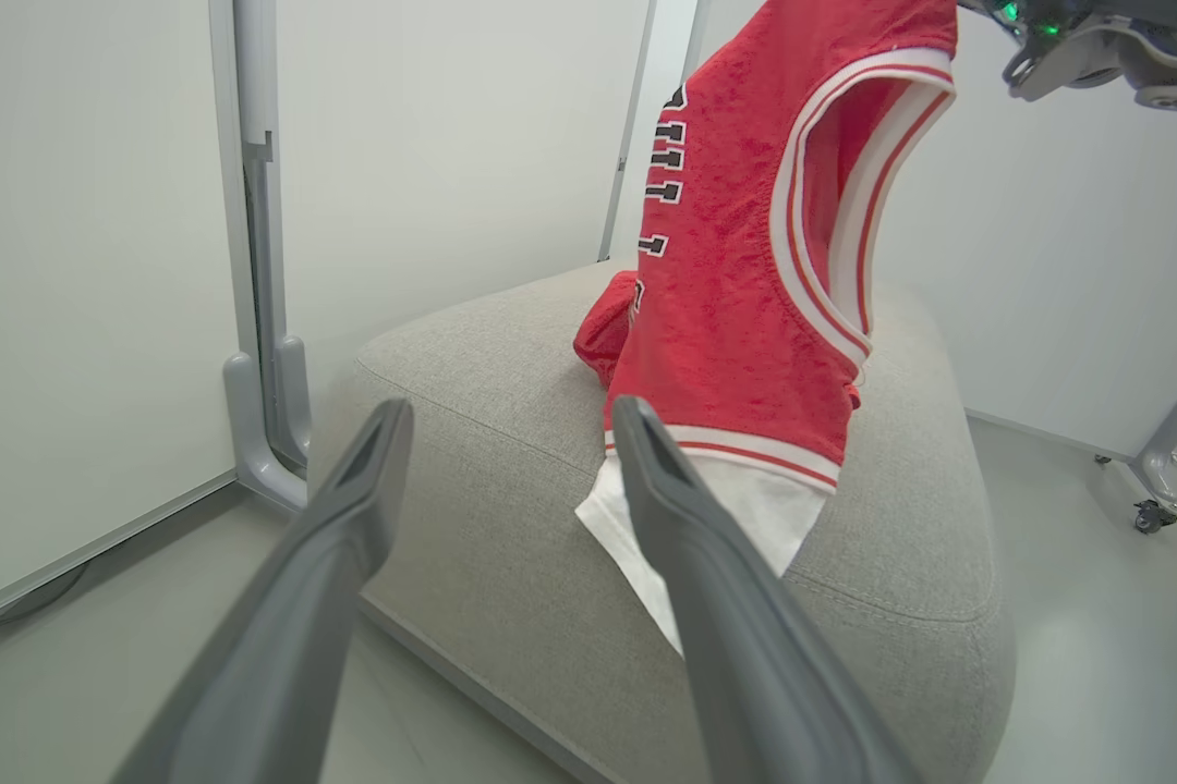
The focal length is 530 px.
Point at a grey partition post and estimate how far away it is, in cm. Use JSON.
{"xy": [272, 412], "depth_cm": 74.1}
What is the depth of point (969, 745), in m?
0.269
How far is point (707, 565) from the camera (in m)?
0.067
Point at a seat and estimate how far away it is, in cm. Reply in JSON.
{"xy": [484, 359], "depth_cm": 46.2}
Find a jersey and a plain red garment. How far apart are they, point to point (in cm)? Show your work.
Jersey: pixel (735, 273), depth ~ 29.8 cm
Plain red garment: pixel (603, 331), depth ~ 39.5 cm
Gap across the image ~ 6.5 cm
Depth gap = 39.5 - 29.8 = 9.7 cm
Total distance = sqrt(gap across the image**2 + depth gap**2) = sqrt(6.5**2 + 9.7**2) = 11.7 cm
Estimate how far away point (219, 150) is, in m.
0.561
